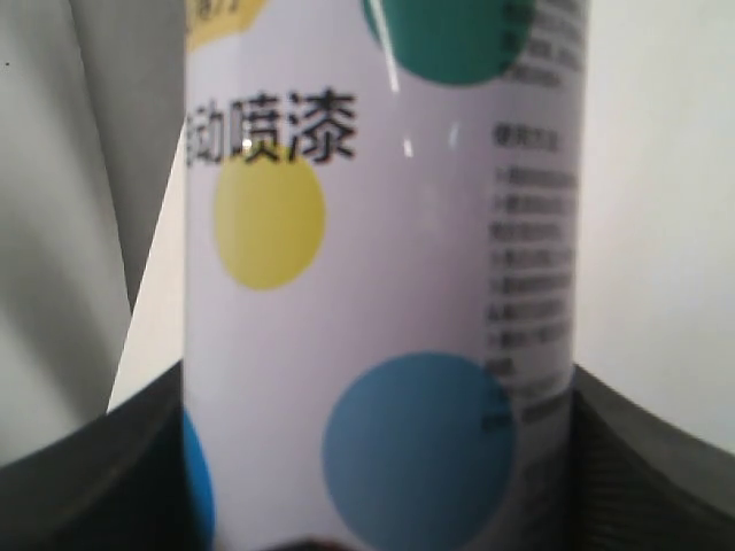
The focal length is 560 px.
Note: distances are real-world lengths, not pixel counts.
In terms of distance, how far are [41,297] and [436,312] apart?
73.5 cm

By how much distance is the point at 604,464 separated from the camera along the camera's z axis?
80 mm

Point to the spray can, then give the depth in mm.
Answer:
(385, 276), 68 mm

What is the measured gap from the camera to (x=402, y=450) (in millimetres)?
70

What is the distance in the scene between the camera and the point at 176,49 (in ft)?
2.353

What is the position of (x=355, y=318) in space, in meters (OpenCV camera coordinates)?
(-0.001, 0.008, 0.069)

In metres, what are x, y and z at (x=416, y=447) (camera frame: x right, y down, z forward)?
(0.006, 0.025, 0.071)

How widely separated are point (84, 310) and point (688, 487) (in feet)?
2.541

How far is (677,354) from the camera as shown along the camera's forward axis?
19.1 centimetres

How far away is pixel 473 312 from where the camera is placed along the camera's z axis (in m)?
0.072

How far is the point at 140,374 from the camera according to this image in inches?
18.61

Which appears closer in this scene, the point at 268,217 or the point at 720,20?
the point at 268,217

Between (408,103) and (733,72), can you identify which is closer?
(408,103)

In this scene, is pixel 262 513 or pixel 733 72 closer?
pixel 262 513

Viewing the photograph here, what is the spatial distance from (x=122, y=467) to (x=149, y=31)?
2.346 ft

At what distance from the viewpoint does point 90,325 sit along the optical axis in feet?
2.427

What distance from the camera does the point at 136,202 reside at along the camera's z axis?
739 mm

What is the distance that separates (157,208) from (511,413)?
753 mm
